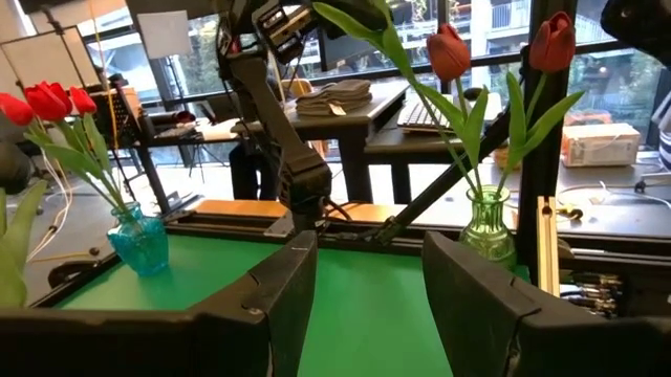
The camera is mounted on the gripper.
Teleop check: in the wrist view, should I jog up or down to line up with the red tulip at (553, 46), and how far? In centimeters, please. Tell me briefly. Roughly 7.5 centimetres up.
left/right + up/down from the gripper axis to the flower stem at (543, 76)
In centimeters, please. Tell me briefly. Move the gripper 18.6 centimetres right and 4.9 centimetres up.
Which way is the red tulip at (553, 46), left or right of the gripper jaws? Tell me briefly. My answer: right.
Along the direction of approach, how far does the red tulip at (553, 46) lie ahead of the tips? In centimeters, please. Tell me briefly. About 22.5 centimetres, forward only.
